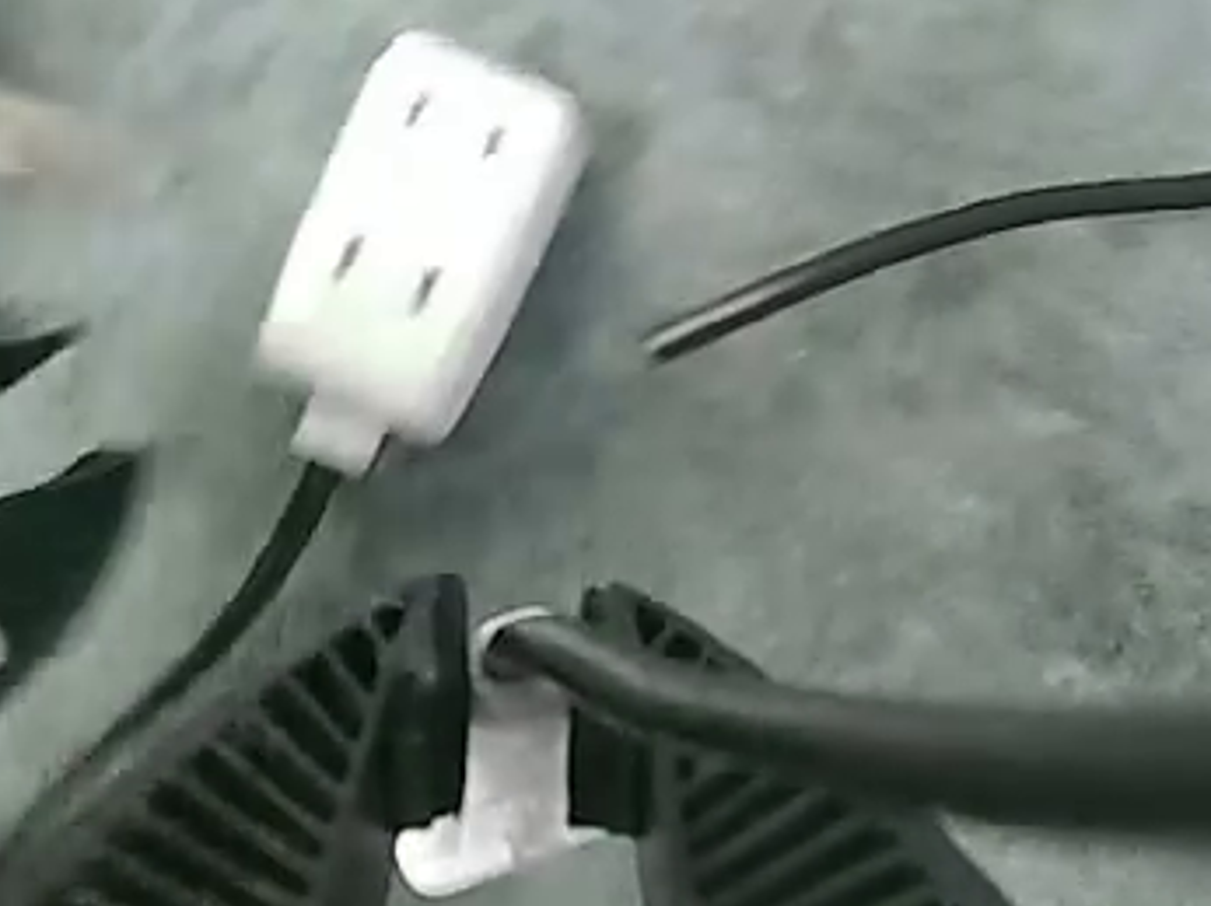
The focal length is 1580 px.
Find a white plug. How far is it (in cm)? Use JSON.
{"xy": [460, 152], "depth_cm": 24.2}
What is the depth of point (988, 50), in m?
0.26
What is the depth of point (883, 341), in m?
0.25
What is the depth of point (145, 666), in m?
0.24
